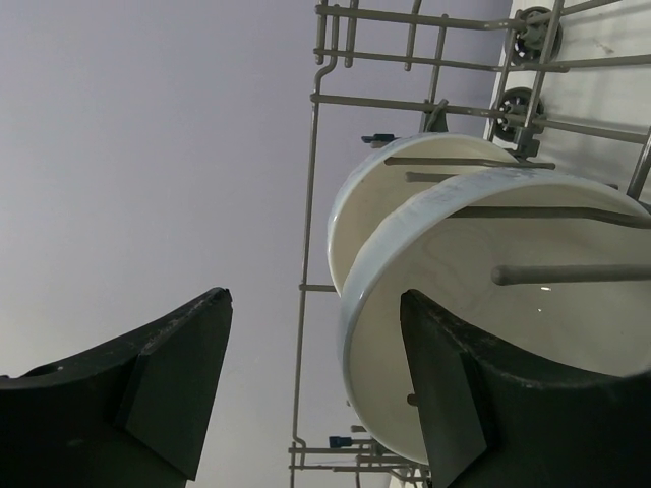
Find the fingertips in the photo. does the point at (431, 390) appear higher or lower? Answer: lower
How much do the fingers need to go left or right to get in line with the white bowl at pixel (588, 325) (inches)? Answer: 4.1in right
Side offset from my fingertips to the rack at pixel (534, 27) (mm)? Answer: 130mm right
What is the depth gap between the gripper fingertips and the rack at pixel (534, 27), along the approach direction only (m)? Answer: 0.170m
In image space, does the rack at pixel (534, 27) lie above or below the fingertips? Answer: above
